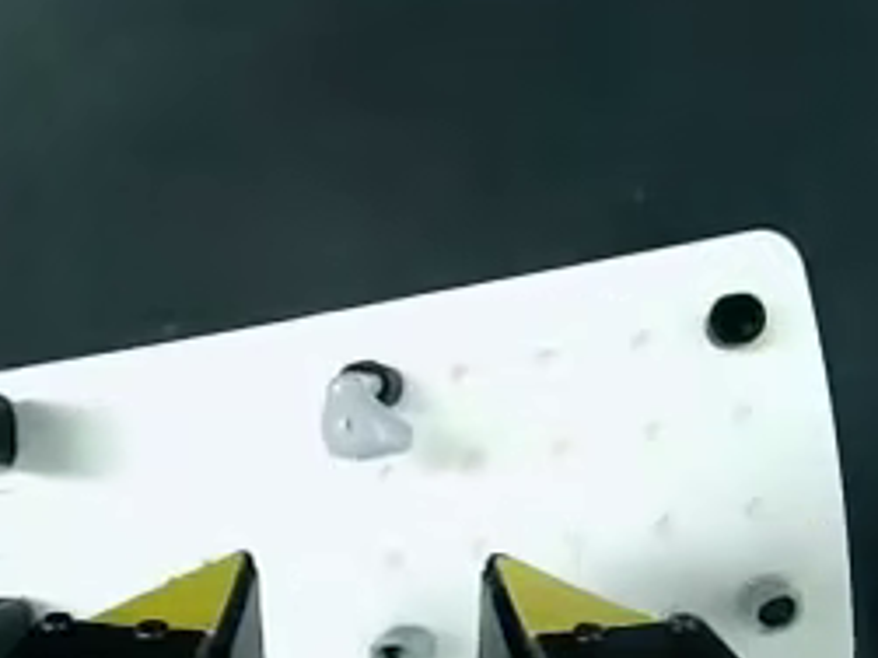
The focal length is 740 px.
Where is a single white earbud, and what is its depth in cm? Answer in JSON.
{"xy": [365, 418], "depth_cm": 13.5}
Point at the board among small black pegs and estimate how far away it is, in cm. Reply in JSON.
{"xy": [736, 320], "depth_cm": 13.8}
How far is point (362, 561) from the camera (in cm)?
16.1
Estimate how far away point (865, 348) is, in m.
0.140
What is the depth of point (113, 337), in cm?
20.6
